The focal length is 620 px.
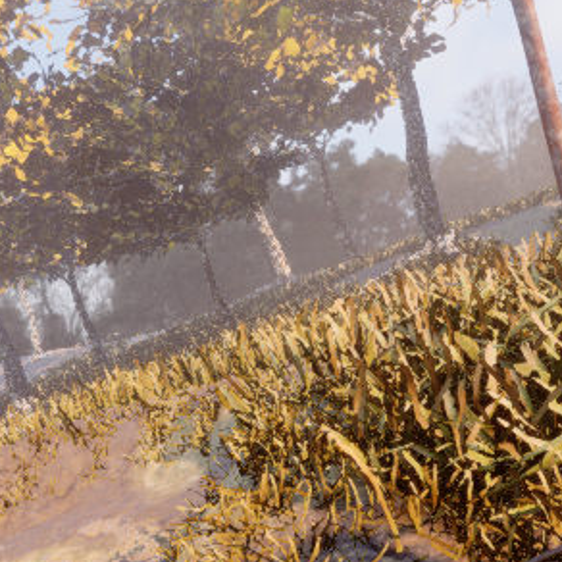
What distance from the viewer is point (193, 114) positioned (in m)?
37.8

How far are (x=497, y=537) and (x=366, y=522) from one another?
1.09m

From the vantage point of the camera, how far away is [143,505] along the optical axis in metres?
10.2

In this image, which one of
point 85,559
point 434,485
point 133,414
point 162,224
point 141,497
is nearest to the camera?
point 434,485

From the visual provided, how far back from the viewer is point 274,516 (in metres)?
5.78

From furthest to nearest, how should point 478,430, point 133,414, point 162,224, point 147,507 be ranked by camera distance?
point 162,224 > point 133,414 > point 147,507 > point 478,430

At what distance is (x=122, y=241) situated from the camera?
38.9m

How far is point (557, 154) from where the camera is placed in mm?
6000

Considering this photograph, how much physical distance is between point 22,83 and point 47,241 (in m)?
11.5

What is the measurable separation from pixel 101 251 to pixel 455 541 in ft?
121

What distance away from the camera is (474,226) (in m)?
46.8

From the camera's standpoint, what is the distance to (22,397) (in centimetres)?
4264

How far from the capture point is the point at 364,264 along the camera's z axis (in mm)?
50797

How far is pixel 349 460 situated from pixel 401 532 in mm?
1003

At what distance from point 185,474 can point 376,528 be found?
706cm

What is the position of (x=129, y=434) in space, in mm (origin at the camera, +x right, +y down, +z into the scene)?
(-3468, 3518, 13402)

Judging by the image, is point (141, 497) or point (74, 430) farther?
point (74, 430)

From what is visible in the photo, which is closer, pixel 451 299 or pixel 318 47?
pixel 451 299

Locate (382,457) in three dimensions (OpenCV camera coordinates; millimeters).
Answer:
(1021, 1830, 6208)

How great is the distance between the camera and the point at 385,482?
5.43 meters

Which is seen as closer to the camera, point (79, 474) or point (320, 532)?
point (320, 532)

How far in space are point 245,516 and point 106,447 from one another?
883 centimetres

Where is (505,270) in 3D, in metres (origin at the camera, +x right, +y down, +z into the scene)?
(3.17, -0.04, 9.49)
